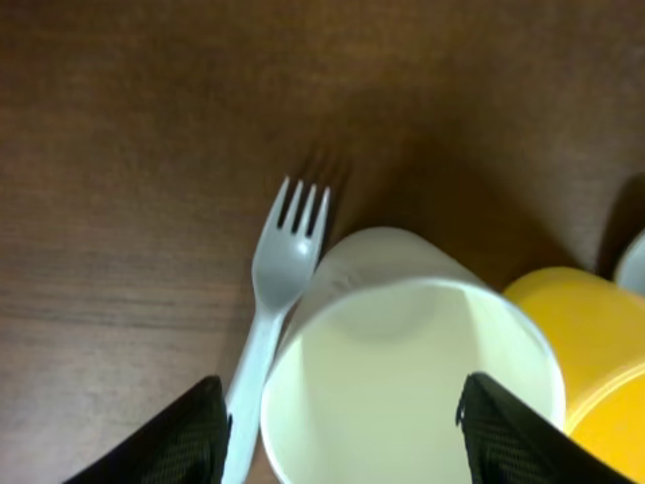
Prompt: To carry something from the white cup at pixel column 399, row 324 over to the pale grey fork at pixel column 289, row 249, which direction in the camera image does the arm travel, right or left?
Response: Left

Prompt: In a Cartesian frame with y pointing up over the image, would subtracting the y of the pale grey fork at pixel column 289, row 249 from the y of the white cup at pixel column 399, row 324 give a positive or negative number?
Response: Negative

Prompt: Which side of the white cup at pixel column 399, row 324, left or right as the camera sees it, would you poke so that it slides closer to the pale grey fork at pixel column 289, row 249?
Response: Right

